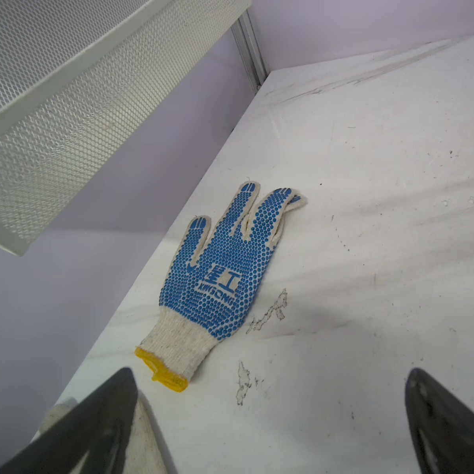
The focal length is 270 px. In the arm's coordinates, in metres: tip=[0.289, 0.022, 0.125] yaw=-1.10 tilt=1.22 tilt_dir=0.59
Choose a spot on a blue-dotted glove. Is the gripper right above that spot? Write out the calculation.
Blue-dotted glove: pixel (213, 280)
Spot straight below the gripper: (324, 433)
Error right in the picture ≈ -0.090 m
Error up in the picture ≈ 0.119 m
Picture right, in the arm's axes = (cos(yaw), sin(yaw)) = (cos(-1.10), sin(-1.10)) = (0.454, -0.891)
Picture up, in the arm's axes = (-sin(yaw), cos(yaw)) = (0.891, 0.454)
Move = error right · picture right + error up · picture up = -0.090 · (0.454, -0.891) + 0.119 · (0.891, 0.454) = (0.065, 0.134) m
Goal = tip + move = (0.289, 0.022) + (0.065, 0.134) = (0.354, 0.156) m
Distance to move = √(0.065² + 0.134²) = 0.149 m
Lined up (within 0.02 m)? 0.149 ≥ 0.02, so no
